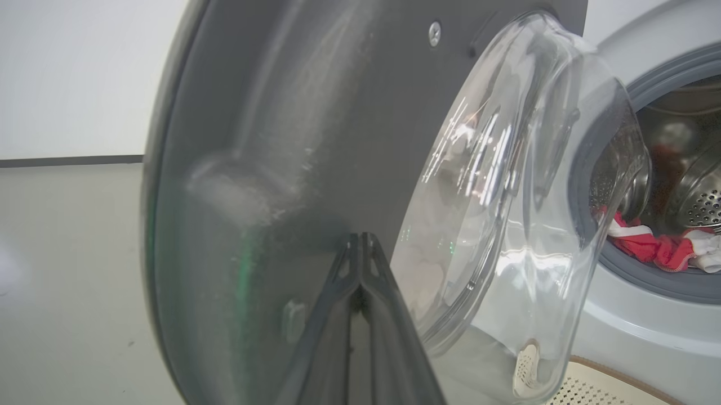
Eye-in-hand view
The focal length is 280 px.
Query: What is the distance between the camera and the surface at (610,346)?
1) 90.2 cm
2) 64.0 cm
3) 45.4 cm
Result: 3
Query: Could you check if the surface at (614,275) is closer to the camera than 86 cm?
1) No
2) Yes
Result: 2
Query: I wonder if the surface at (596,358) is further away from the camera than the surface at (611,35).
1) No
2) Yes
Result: 2
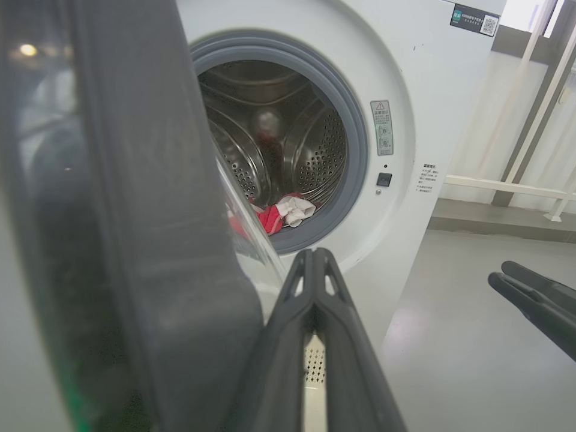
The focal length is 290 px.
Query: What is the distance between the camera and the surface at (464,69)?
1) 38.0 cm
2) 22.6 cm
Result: 1
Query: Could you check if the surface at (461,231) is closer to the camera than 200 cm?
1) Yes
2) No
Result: 1
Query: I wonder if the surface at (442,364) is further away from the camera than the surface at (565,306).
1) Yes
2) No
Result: 1
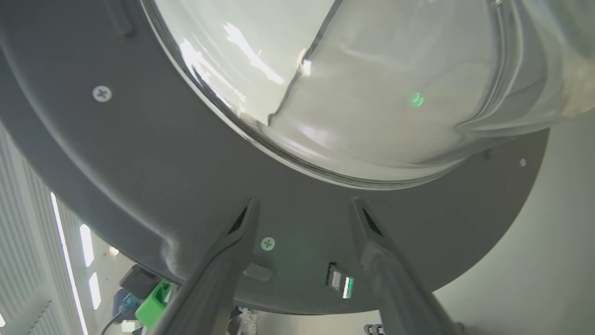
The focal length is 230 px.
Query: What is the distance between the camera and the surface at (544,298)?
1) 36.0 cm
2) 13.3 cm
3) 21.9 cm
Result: 1
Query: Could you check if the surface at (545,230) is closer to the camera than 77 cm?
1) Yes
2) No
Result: 1
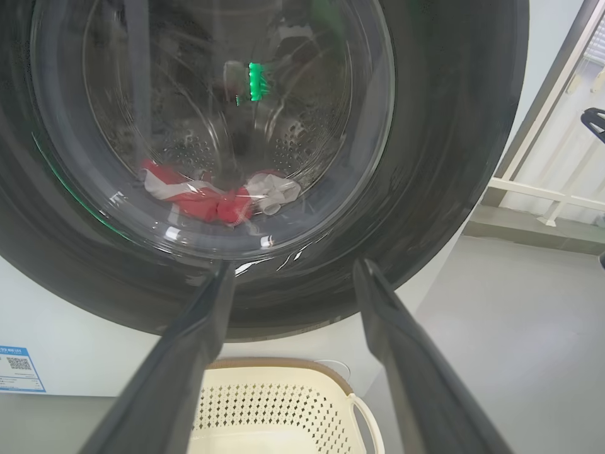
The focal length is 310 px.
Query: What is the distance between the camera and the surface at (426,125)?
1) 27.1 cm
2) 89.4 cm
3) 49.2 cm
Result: 1
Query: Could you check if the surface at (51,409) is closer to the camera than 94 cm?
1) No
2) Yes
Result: 2
